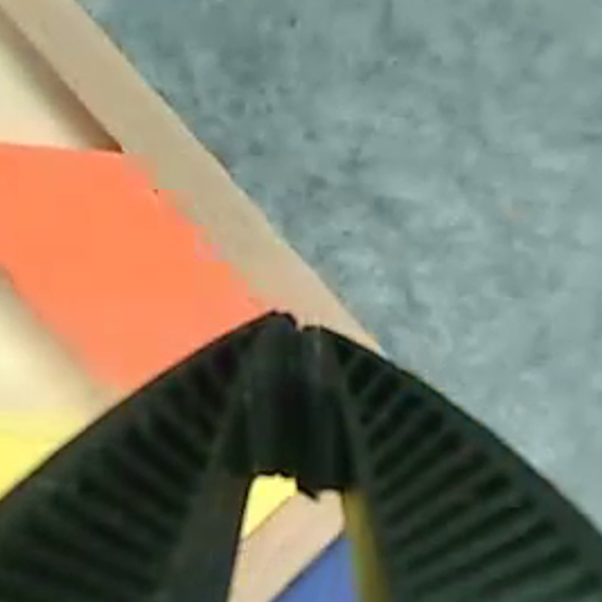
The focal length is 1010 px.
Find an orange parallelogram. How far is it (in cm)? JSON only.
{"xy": [71, 233], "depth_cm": 15.9}
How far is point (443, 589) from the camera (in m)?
0.082
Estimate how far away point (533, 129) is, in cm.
18.1
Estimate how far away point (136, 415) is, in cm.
10.2
